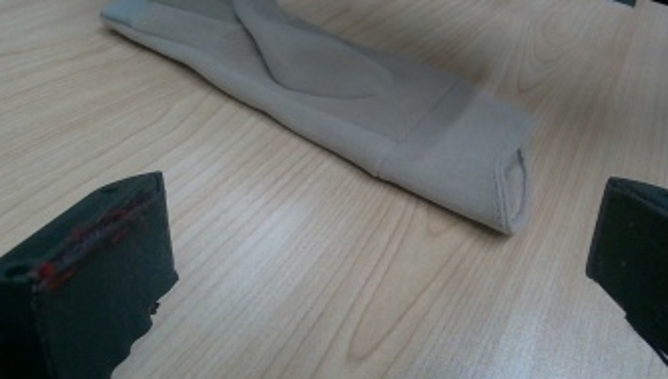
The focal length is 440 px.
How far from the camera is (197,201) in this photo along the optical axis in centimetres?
16.5

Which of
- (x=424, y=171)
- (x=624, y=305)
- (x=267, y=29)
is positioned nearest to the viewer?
(x=624, y=305)

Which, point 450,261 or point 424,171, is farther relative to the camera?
point 424,171

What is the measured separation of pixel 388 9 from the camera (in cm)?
30.2

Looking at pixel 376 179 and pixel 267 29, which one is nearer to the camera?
pixel 376 179

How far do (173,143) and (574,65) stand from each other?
0.816 feet

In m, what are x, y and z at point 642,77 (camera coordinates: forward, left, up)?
(0.276, -0.200, 0.073)

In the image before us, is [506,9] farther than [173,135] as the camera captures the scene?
Yes

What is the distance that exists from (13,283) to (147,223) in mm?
25

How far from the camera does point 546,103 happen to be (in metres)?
0.24

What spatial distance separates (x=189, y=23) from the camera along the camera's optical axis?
23.5 cm

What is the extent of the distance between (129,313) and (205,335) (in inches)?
2.39

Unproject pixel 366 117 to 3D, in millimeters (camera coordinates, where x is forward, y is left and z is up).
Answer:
(206, -15, 34)

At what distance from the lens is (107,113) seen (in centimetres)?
19.4

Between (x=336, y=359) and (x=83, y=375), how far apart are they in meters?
0.08

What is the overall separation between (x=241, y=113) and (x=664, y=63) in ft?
0.95

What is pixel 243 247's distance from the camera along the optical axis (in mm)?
153

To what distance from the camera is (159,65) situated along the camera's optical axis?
0.22 meters

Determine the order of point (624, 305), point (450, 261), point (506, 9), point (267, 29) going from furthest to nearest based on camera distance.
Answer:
point (506, 9)
point (267, 29)
point (450, 261)
point (624, 305)

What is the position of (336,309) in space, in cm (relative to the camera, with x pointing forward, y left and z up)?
(14.1, -0.1, -3.9)

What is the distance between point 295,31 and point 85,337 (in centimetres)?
20.0

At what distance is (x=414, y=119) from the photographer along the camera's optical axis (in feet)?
0.69

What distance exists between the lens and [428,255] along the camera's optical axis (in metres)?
0.16
